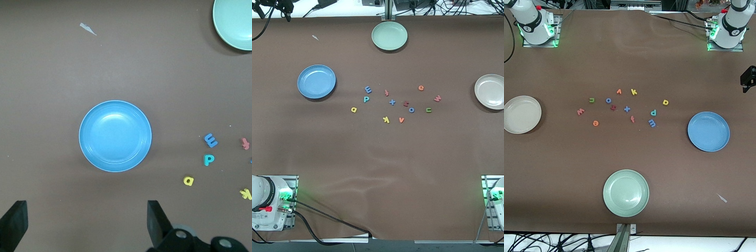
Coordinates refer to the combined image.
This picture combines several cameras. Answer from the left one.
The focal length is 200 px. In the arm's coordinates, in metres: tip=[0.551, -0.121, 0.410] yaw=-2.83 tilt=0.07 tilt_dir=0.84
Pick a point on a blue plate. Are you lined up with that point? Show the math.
Blue plate: at (115, 136)
Spot straight below the gripper: (106, 132)
Offset right in the image ≈ 0.027 m
Offset up in the image ≈ -0.011 m
Image right, in the arm's axes = (cos(yaw), sin(yaw)) = (cos(-2.83), sin(-2.83)) = (-0.952, -0.307)
Image up, in the arm's axes = (-sin(yaw), cos(yaw)) = (0.307, -0.952)
Move = offset right · image right + offset up · image up = 0.027 · (-0.952, -0.307) + (-0.011) · (0.307, -0.952) = (-0.029, 0.002) m
Goal = tip + move = (0.551, -0.121) + (-0.029, 0.002) = (0.522, -0.119) m
Length of the move = √((-0.029)² + 0.002²) = 0.029 m
Lined up (within 0.02 m)? 0.029 ≥ 0.02, so no
